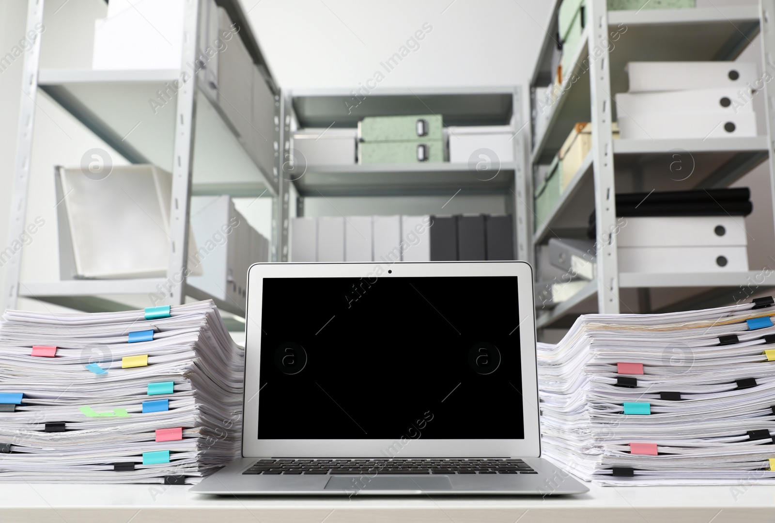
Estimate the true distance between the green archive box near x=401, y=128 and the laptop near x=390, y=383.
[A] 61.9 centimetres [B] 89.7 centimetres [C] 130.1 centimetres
C

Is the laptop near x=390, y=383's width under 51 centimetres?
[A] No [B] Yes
B

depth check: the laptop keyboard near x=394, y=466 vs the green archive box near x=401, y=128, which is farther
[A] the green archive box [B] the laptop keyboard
A

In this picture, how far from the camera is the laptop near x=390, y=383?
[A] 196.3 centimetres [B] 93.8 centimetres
B

